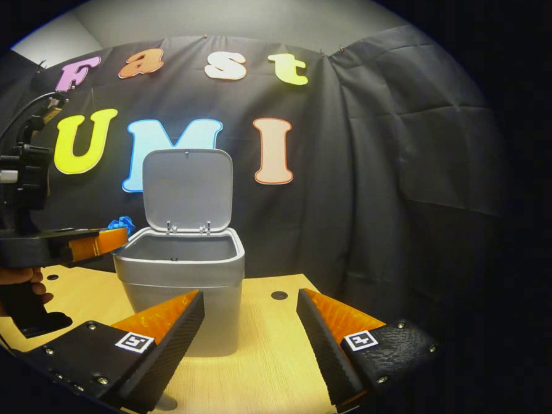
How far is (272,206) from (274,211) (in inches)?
0.82

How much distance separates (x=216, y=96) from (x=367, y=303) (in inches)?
47.91

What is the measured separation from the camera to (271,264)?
30.50 inches

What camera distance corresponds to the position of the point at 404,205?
674 millimetres

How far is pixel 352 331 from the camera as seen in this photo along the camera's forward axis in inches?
3.24

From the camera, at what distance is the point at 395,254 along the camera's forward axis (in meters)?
0.69

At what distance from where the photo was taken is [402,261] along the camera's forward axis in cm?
66.6

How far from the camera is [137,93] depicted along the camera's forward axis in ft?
1.70

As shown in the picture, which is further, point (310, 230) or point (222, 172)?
point (310, 230)

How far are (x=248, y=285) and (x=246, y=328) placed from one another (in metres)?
0.24

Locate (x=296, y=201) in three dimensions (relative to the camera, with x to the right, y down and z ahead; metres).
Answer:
(0.085, -0.024, 0.802)

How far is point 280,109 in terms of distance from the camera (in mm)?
751

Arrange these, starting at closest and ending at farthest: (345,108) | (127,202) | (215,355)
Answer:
(215,355)
(127,202)
(345,108)

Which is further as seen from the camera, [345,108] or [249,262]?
[345,108]

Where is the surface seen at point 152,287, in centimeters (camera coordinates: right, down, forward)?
(-16.8, 12.8, 21.2)

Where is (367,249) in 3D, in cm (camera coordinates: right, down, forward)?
(40.8, 21.0, 78.6)

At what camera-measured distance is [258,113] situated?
717mm

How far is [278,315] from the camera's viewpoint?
493 millimetres

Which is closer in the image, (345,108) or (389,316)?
(389,316)

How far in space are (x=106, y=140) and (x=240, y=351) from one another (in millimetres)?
887

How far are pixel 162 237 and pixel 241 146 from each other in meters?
0.48

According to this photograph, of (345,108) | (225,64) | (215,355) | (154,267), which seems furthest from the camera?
(345,108)

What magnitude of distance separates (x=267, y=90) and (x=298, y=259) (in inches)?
33.45
